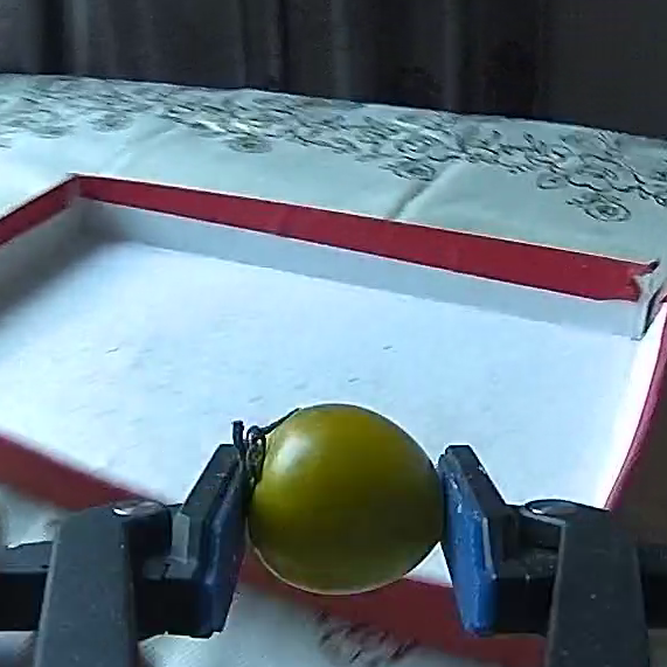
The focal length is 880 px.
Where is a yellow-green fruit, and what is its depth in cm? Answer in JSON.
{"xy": [347, 494], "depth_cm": 12.3}
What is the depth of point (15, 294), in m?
0.418
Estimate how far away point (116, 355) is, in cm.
37.3
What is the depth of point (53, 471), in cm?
26.9
